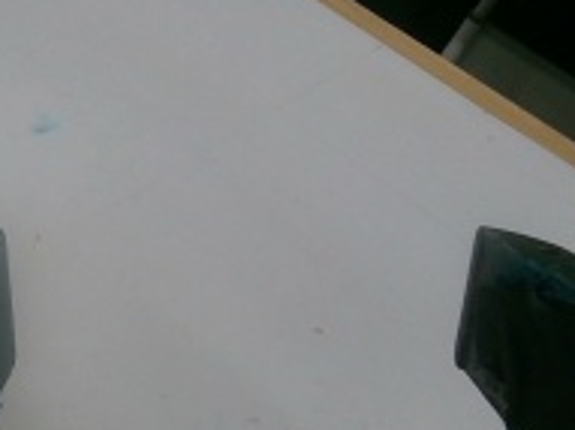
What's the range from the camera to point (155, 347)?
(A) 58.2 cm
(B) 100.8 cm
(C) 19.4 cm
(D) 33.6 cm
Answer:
(C)
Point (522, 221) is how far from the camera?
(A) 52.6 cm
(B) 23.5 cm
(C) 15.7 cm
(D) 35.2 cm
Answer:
(D)
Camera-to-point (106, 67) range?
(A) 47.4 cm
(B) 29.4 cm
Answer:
(B)
